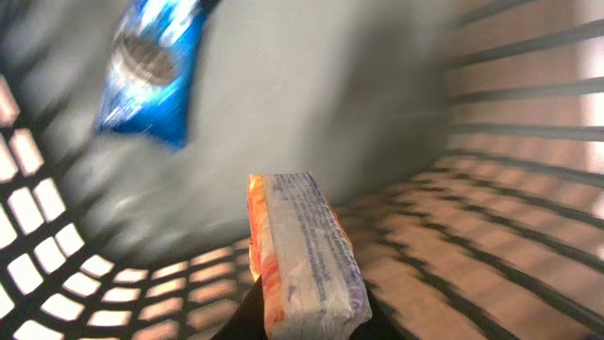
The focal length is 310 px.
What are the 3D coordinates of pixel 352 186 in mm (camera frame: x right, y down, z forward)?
(48, 16, 306)

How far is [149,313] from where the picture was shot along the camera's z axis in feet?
0.649

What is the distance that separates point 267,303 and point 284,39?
0.251 metres

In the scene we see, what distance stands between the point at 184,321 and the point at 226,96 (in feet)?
0.571

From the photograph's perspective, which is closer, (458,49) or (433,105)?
(458,49)

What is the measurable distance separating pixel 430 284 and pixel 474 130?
0.186 metres

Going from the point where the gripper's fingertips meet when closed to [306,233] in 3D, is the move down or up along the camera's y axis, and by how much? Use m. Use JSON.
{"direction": "up", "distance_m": 0.017}

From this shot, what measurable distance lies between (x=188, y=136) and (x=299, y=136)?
9.8 centimetres

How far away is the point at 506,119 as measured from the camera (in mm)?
269

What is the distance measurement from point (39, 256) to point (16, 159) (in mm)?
66

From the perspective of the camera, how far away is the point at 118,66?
21.3 centimetres

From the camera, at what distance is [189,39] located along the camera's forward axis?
0.759ft

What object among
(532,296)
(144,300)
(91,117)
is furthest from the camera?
(91,117)

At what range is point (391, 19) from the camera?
297 mm

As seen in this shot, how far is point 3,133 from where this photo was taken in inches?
7.71

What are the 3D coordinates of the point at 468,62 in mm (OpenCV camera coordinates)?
(156, -102, 290)

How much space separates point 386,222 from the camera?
0.245m

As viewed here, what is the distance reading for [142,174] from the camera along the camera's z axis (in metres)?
0.253

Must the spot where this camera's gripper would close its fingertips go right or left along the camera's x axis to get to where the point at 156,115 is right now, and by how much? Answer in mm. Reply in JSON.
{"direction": "left", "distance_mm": 110}

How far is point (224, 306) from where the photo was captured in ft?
0.626

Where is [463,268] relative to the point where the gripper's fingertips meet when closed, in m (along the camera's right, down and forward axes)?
(0.095, 0.024, 0.085)

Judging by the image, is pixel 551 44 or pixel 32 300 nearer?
pixel 32 300

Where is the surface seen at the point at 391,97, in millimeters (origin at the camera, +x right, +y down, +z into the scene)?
(87, -73, 307)

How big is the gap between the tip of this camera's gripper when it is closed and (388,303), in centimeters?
9.4

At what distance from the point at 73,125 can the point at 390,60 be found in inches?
11.07

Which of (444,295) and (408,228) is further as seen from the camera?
(408,228)

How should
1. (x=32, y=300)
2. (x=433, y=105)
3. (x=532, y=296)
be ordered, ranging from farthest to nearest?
1. (x=433, y=105)
2. (x=32, y=300)
3. (x=532, y=296)
